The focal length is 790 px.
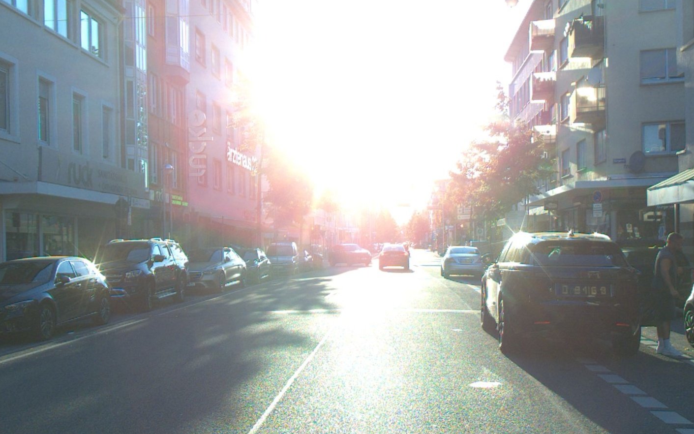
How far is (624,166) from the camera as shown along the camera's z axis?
35156 mm

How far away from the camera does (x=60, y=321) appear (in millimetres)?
14797

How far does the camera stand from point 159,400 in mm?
7954

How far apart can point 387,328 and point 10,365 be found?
6056 mm

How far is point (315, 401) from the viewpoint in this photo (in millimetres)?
7722

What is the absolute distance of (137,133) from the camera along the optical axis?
30934mm

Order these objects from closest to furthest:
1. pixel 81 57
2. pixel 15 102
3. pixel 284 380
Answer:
1. pixel 284 380
2. pixel 15 102
3. pixel 81 57

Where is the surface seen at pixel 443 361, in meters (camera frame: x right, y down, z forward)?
(1.25, 1.79, 10.21)

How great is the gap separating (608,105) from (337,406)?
103 feet

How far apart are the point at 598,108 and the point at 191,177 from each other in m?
19.5

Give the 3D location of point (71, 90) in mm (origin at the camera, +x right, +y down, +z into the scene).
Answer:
(-8912, -3880, 25946)

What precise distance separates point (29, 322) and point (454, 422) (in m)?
9.53

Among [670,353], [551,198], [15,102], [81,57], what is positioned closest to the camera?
[670,353]

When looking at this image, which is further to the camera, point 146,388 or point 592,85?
point 592,85

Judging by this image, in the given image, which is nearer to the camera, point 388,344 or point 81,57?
point 388,344

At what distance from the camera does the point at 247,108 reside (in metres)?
38.4

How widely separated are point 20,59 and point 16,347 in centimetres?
1159

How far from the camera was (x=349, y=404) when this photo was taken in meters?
7.54

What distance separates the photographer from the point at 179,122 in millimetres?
37956

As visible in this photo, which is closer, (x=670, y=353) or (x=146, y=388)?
(x=146, y=388)

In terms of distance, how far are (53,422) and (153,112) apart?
93.1 feet

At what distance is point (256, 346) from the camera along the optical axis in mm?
11875

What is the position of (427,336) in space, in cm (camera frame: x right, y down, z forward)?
(130, 185, 1284)
